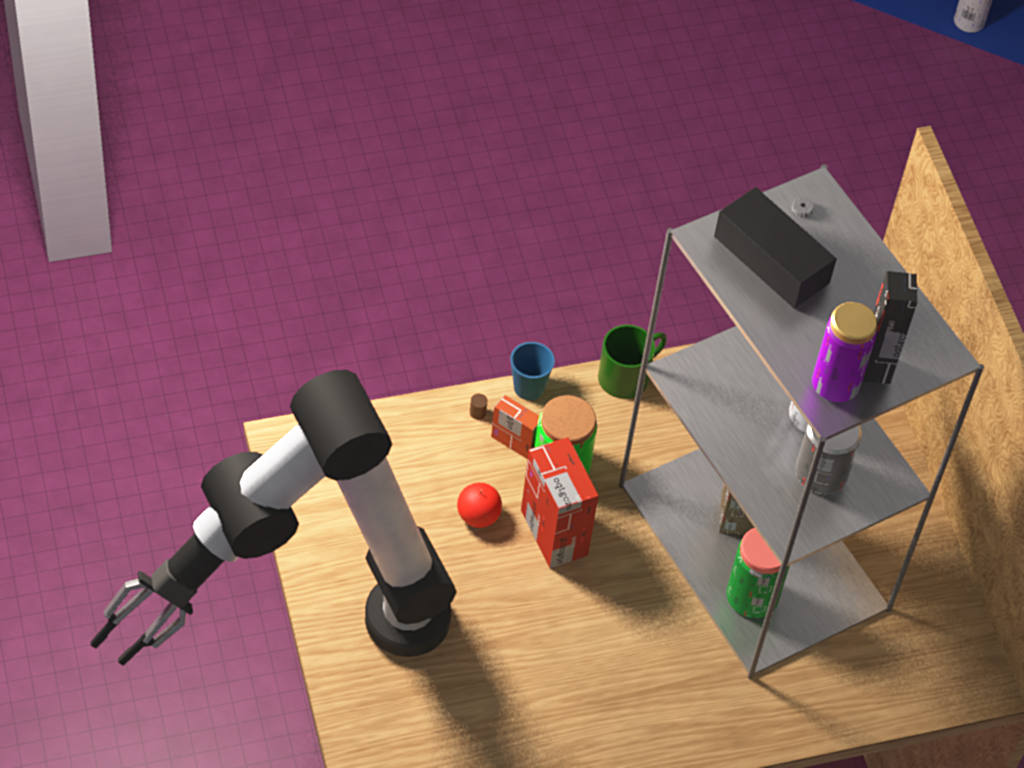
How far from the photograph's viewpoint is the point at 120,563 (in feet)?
15.332

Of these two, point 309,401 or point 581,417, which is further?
point 581,417

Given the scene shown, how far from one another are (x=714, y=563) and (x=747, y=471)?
0.314 meters

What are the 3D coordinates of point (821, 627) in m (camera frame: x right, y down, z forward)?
(0.455, 0.358, 3.809)

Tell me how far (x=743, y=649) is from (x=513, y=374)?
558 millimetres

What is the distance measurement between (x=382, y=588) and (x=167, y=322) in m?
1.472

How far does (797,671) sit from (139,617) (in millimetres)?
1367

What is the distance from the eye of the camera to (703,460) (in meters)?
3.962

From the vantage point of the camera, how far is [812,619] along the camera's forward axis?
3.816 m

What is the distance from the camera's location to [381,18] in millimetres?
5463

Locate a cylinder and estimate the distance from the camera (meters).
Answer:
(478, 406), 3.958 meters

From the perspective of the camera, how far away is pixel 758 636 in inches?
149.35

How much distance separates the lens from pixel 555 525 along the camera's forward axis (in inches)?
147.48

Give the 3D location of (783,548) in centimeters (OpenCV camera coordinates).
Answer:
(36.9, 22.3, 351.6)

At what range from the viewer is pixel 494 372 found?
16.297ft

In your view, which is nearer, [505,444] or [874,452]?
[874,452]

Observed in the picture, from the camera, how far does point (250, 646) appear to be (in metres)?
4.596
